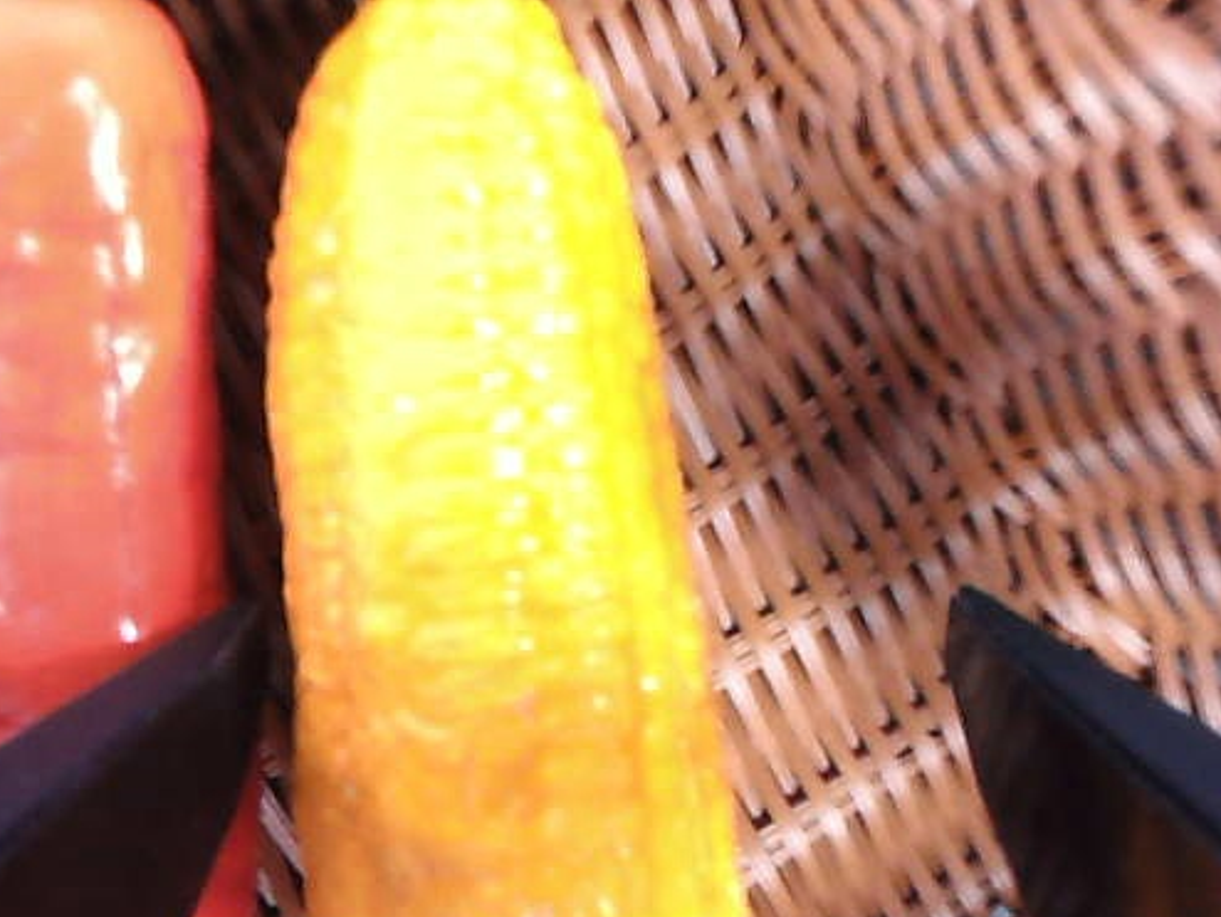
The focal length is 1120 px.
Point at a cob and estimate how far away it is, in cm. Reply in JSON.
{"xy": [596, 802], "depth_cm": 10.9}
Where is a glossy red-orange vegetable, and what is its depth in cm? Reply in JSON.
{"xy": [13, 305], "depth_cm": 11.5}
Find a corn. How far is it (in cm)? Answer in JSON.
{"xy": [473, 505], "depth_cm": 11.1}
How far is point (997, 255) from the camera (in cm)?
14.3
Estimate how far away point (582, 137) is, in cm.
12.4
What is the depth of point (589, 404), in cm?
11.6
